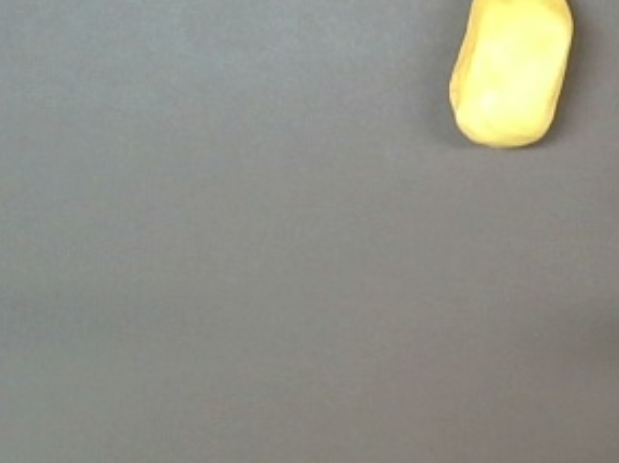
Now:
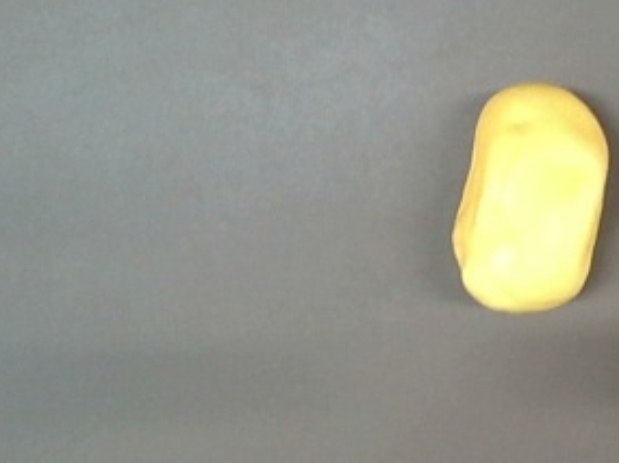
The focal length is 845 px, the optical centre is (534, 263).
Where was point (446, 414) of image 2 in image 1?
[437, 233]
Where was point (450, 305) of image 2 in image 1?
[444, 142]
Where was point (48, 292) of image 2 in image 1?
[119, 121]
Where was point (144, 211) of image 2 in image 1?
[201, 59]
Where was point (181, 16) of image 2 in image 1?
out of view
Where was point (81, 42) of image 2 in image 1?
out of view
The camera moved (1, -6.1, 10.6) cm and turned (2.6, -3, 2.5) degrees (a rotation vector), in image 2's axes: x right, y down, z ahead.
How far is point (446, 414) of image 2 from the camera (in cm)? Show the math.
In image 1: (437, 233)
Lens distortion: small
Without the rotation = (437, 233) rotated by (-2.6, 3, -2.5) degrees = (481, 275)
Shift in y = 275 - 414 = -139 px
Pixels from centre = 275 - 263 = 12 px
Depth = (focal length · move down - pixels from centre · move ahead) / shift = (845 · (-6.1) - 12 · 10.6) / (-139) = (-5154.5 - 127.2) / (-139) = -5281.7 / (-139) = 38.0 cm
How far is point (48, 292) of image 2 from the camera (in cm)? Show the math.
In image 1: (119, 121)
Lens distortion: small
Without the rotation = (119, 121) rotated by (-2.6, 3, -2.5) degrees = (170, 180)
Shift in x = 170 - 48 = 122 px
Pixels from centre = 170 - 534 = -364 px
Depth = (focal length · move right - pixels from centre · move ahead) / shift = (845 · 1 - (-364) · 10.6) / 122 = (845 - (-3858.4)) / 122 = 4703.4 / 122 = 38.6 cm
